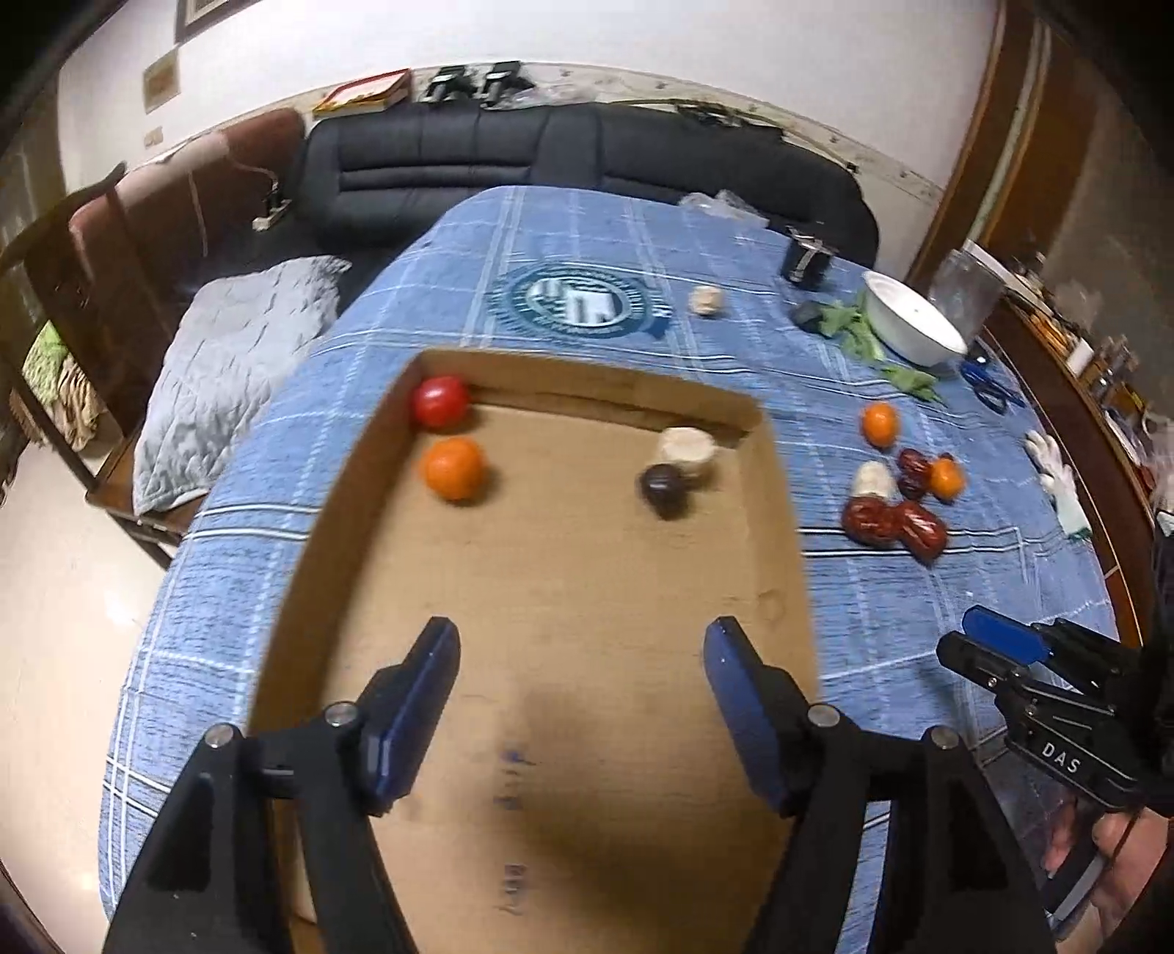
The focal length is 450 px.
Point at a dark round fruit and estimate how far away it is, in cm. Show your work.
Position in the image: (665, 489)
Edges: (648, 504), (682, 475)
Apparent span = sqrt((682 - 648)^2 + (504 - 475)^2) = 45 px
True span: about 2.2 cm
Depth = focal length * true span / apparent span = 450 * 2.2 / 45 = 22.0 cm
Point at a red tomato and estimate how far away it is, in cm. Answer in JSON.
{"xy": [439, 402], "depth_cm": 22.7}
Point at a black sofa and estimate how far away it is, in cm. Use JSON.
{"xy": [514, 162], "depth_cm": 96.1}
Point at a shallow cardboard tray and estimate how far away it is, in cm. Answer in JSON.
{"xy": [789, 529], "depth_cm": 19.4}
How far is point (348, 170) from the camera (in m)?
0.949
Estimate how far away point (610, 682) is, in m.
0.174
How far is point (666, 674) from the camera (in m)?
0.179
